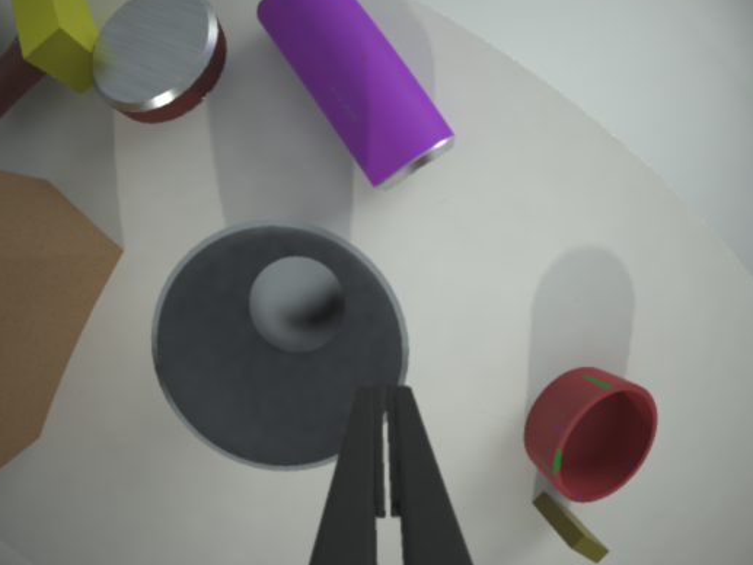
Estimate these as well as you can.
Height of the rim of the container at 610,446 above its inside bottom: 1.6 inches
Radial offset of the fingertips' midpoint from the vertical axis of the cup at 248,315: 1.3 inches
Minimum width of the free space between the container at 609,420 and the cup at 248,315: 5.3 inches
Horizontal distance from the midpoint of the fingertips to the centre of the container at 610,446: 7.6 inches
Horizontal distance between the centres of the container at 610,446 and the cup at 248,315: 8.8 inches
